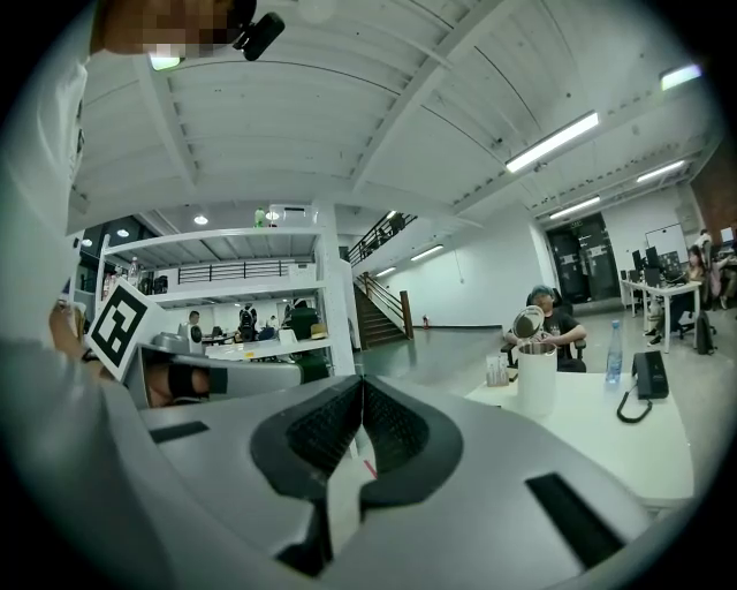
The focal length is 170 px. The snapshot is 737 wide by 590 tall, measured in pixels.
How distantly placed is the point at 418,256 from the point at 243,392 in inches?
208.35

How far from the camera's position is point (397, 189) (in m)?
2.419

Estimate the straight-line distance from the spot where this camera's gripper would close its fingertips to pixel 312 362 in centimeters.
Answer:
138.8

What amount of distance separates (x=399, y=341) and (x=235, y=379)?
440.8 centimetres

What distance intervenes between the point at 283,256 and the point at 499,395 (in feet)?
6.471

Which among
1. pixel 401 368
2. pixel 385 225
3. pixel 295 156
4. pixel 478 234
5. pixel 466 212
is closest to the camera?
pixel 295 156

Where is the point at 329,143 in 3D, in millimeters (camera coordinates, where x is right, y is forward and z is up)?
(-395, 1465, 1550)

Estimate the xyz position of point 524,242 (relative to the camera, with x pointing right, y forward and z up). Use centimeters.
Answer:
(324.2, 281.2, 103.1)

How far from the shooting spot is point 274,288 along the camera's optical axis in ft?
3.809

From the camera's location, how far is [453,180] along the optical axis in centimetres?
223.2

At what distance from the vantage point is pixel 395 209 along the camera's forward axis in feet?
8.196

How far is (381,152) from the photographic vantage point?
1473 mm

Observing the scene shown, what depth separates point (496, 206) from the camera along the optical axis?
2986mm

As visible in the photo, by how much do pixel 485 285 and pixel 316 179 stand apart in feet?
13.467

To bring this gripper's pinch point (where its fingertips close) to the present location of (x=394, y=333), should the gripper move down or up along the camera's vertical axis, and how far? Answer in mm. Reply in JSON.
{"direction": "down", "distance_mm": 1064}

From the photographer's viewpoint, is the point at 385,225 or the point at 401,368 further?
the point at 385,225

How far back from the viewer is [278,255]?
162.3 cm

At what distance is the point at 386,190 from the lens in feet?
7.617

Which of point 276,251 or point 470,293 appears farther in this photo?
point 470,293

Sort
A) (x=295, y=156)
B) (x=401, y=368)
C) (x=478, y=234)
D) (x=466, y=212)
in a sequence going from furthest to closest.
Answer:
(x=478, y=234)
(x=466, y=212)
(x=401, y=368)
(x=295, y=156)

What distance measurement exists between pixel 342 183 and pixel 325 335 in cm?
186.4

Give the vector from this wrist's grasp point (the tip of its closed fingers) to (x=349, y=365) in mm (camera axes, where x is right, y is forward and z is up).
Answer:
(-178, 1564, -688)

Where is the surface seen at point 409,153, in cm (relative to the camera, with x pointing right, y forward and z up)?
(49.5, 172.6, 165.2)

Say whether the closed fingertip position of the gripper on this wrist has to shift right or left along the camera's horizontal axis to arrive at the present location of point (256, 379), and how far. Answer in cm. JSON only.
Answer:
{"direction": "left", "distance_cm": 7.6}

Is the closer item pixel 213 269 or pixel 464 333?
pixel 464 333

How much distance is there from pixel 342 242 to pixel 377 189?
6.742 meters

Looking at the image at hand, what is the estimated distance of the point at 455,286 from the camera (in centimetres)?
449.5
